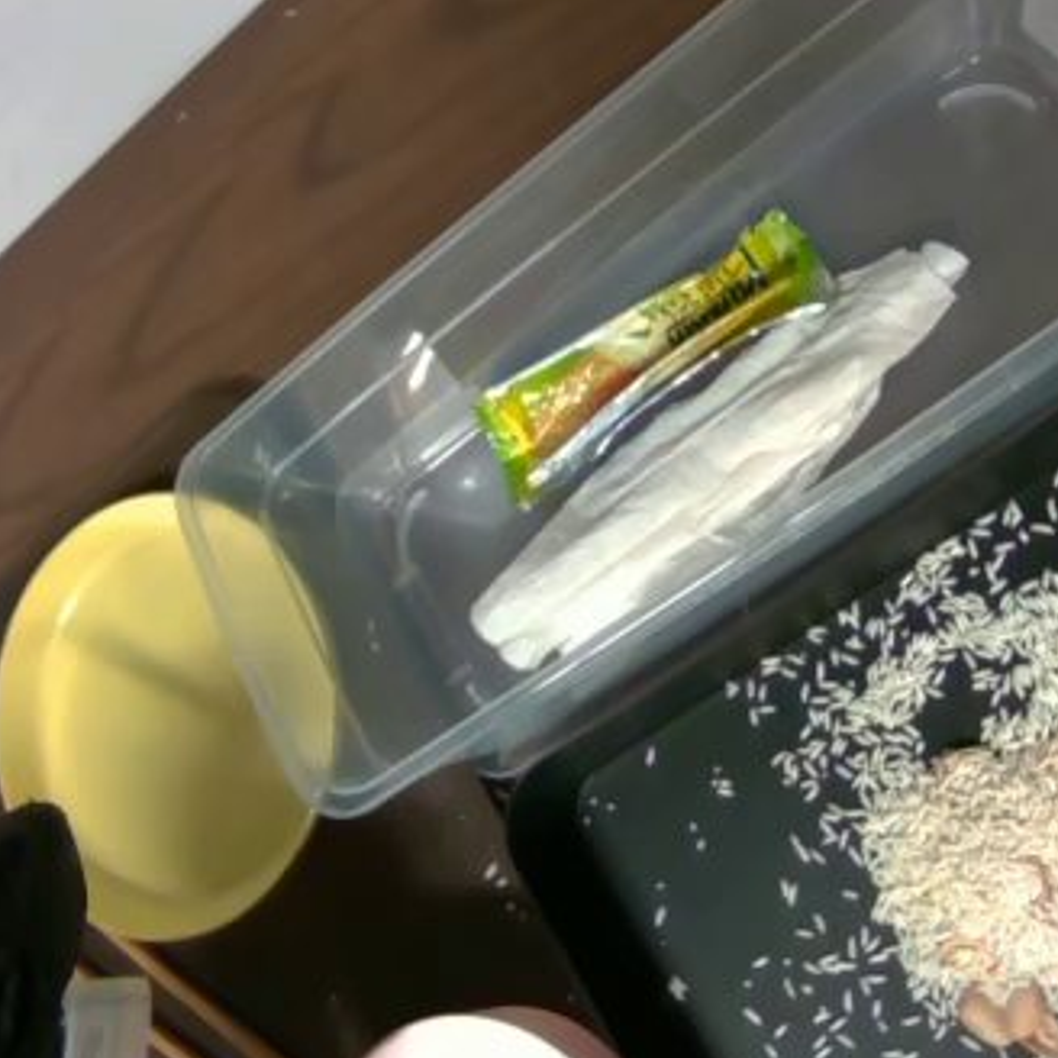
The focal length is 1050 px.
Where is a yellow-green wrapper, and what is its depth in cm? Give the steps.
Location: (553, 411)
Opposite edges: (498, 454), (806, 236)
Apparent size = √((806 - 498)² + (454 - 236)²) = 377 px
Real size ≈ 13.2 cm
Distance = focal length × real size / apparent size = 1050 × 13.2 / 377 = 36.8 cm
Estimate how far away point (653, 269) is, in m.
0.38
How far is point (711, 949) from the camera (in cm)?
35.9
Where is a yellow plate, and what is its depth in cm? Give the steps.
Location: (130, 743)
Opposite edges: (48, 559), (212, 928)
Apparent size = √((212 - 48)² + (928 - 559)²) = 404 px
Real size ≈ 18.0 cm
Distance = focal length × real size / apparent size = 1050 × 18.0 / 404 = 46.8 cm
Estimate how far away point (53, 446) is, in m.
0.50
